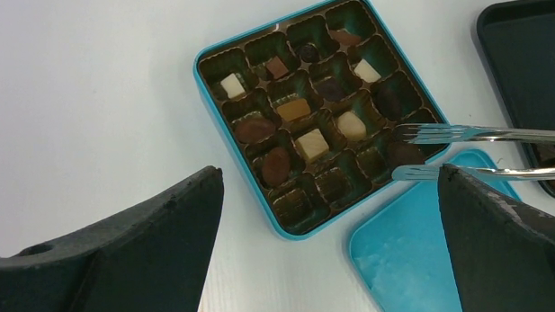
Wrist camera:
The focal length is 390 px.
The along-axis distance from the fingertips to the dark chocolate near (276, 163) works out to 4.5 in.
